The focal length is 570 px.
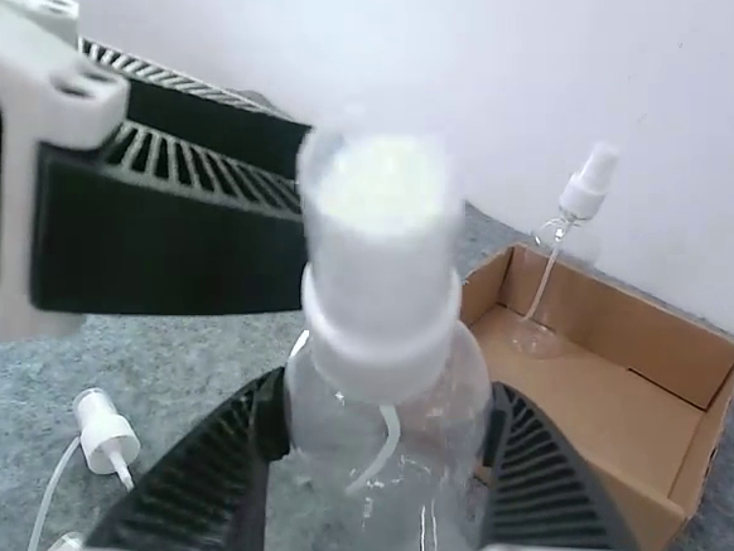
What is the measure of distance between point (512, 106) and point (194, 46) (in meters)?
0.469

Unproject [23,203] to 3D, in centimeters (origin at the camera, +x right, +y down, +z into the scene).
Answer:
(-4.7, -1.0, 7.9)

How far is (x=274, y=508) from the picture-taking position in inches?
10.24

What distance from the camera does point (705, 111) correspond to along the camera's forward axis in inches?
15.67

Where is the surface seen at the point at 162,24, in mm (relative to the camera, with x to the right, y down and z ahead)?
(-281, -345, 789)

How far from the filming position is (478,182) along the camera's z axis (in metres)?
0.550

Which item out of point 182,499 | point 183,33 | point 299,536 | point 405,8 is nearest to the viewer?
point 182,499

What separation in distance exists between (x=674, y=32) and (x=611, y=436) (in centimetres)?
28.0

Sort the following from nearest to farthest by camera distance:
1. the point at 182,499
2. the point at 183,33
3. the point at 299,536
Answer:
the point at 182,499
the point at 299,536
the point at 183,33

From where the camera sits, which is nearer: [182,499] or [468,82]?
[182,499]

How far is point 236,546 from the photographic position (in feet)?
0.274

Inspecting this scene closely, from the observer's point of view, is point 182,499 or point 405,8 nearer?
point 182,499

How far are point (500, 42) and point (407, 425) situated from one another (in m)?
0.449

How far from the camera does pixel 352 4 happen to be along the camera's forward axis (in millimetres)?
564

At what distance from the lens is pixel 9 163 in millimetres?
76

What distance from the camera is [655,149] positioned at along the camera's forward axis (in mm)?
431

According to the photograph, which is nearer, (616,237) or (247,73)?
(616,237)

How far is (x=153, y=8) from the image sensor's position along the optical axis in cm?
78.8

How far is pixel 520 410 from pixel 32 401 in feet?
0.878

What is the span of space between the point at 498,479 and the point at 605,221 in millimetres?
433

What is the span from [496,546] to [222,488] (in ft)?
0.140

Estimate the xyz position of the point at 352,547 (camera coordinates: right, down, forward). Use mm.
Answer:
(-6, 121, 253)

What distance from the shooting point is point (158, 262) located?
90mm
